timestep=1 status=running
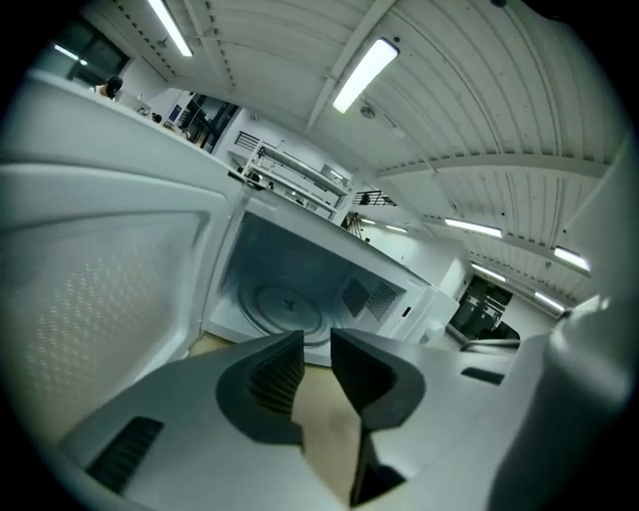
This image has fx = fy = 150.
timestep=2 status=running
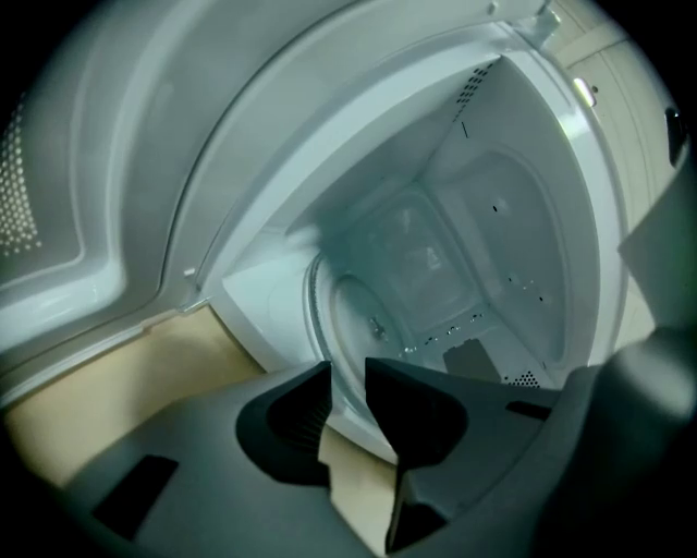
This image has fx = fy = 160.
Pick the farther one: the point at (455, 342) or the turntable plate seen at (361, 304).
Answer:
point at (455, 342)
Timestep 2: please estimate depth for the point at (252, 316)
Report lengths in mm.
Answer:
92
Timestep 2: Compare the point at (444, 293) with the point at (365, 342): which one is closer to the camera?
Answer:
point at (365, 342)
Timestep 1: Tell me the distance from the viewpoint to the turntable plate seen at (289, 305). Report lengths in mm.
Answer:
352
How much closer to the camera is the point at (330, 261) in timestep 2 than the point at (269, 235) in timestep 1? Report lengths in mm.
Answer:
209
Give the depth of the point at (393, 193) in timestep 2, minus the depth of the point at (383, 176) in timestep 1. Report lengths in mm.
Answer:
-2800
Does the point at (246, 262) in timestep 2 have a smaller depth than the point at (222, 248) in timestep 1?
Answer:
yes
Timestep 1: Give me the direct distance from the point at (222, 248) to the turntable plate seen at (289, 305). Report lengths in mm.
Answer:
234
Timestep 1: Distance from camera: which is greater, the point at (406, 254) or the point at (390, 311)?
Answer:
point at (406, 254)
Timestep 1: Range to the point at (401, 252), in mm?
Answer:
5190
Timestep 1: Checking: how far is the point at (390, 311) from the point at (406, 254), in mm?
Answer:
5844
